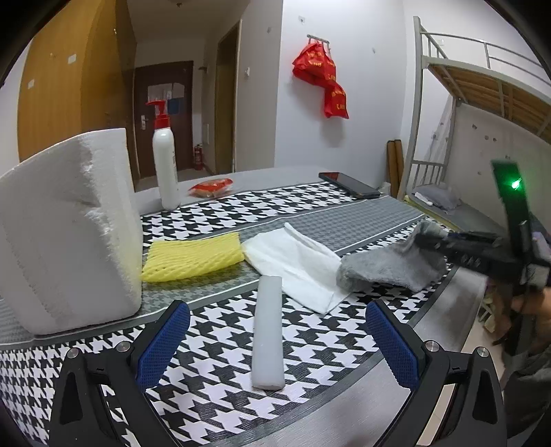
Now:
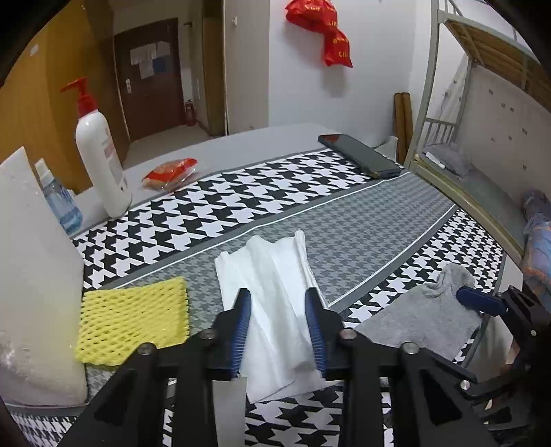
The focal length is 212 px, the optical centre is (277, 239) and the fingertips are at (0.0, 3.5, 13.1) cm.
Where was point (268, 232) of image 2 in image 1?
[288, 220]
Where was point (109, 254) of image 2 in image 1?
[167, 229]
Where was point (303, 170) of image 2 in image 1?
[308, 193]
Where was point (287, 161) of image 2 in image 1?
[296, 188]
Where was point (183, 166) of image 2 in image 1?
[223, 182]
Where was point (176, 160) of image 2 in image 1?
[217, 179]
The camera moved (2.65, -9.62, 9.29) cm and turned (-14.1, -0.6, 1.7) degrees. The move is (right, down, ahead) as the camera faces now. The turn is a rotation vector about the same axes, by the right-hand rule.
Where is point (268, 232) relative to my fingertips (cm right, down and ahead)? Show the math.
Same point in image 1: (288, 220)
Lens distortion: small
Corrected for the turn = (288, 220) rotated by (14.1, 0.6, -1.7) degrees = (289, 165)
Disparity in y = 165 - 232 = -67 px
Pixels from centre = 165 - 239 = -74 px
Depth = (focal length × move down - pixels from centre × move ahead) / disparity = (212 × (-9.62) - (-74) × 9.29) / (-67) = (-2039.44 - (-687.46)) / (-67) = -1351.98 / (-67) = 20.2 cm
Right of the camera = (x - centre x) × depth / focal length = (268 - 277) × 20.2 / 212 = -0.9 cm
Down from the camera = (y - centre y) × depth / focal length = (232 - 239) × 20.2 / 212 = -0.7 cm
Offset = (right, down, depth) - fingertips = (-0.9, -0.7, 20.2) - (0.0, 3.5, 13.1) = (-0.9, -4.2, 7.1) cm
Would closing now pinch that exact spot? no
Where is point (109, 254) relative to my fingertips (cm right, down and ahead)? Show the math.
Same point in image 1: (167, 229)
Lens distortion: too large to triangulate
Depth by eye ≈ 18.1 cm
Right of the camera ≈ -18.7 cm
Down from the camera ≈ 1.8 cm
Offset = (right, down, depth) - fingertips = (-18.7, 1.8, 18.1) - (0.0, 3.5, 13.1) = (-18.7, -1.7, 5.0) cm
Would closing now pinch that exact spot? no
